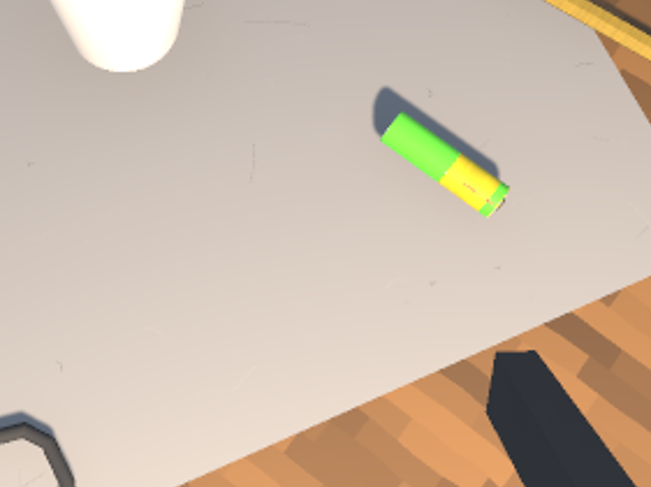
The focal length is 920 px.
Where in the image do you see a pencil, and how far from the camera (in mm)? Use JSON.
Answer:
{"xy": [582, 10], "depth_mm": 385}

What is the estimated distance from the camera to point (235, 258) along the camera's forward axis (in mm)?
349

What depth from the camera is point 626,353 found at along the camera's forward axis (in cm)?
36.2

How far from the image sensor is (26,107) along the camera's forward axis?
35.2 centimetres

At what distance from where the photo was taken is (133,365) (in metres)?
0.334

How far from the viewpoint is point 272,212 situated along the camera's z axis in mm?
356

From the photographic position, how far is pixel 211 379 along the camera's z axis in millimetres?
337

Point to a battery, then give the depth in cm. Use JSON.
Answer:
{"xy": [445, 165], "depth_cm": 35.5}

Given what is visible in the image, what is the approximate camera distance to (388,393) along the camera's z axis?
34.6cm
